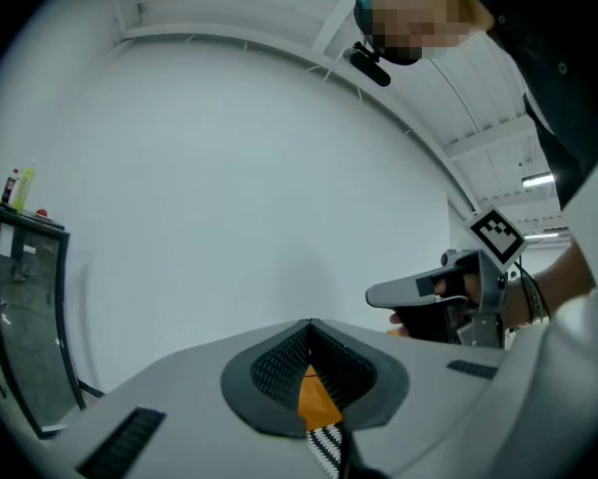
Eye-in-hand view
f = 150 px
the surface at x=236, y=300 depth value (metres): 0.645
nearer item, the surface at x=434, y=190 vs the surface at x=195, y=332: surface at x=195, y=332
the surface at x=367, y=262-the surface at x=417, y=120 closer to camera: surface at x=367, y=262
